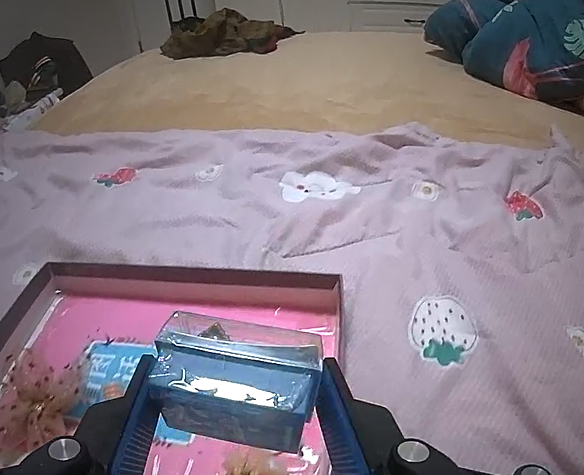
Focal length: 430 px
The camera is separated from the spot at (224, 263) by 42 centimeters.
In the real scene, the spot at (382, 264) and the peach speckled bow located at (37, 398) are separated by 33 centimeters, point to point.
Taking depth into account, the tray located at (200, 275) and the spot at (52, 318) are 17 centimeters apart.
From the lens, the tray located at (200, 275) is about 38 centimeters away.
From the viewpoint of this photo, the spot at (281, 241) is 44 centimeters away.
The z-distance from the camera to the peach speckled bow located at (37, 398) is 28 centimeters.
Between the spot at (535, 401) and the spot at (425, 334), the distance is 11 centimeters.
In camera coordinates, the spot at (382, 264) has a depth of 41 centimeters.
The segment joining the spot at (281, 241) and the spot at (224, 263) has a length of 6 centimeters.
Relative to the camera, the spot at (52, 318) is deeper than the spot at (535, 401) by 11 centimeters.
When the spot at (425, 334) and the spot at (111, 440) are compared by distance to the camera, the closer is the spot at (111, 440).
